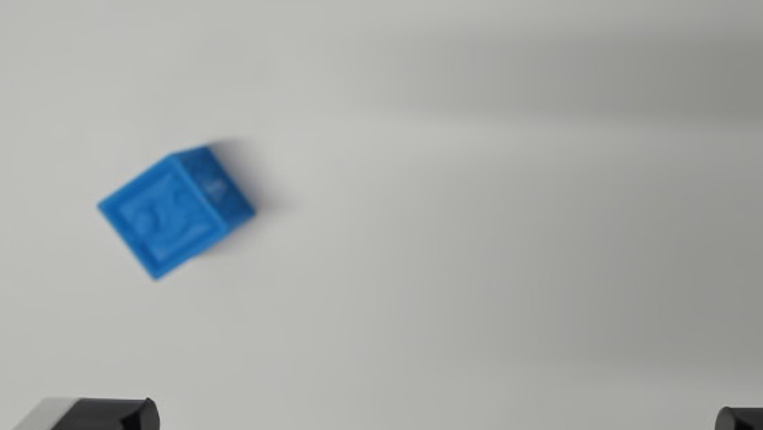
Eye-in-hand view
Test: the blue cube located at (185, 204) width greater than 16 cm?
no

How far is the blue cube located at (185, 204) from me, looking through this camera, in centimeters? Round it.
40

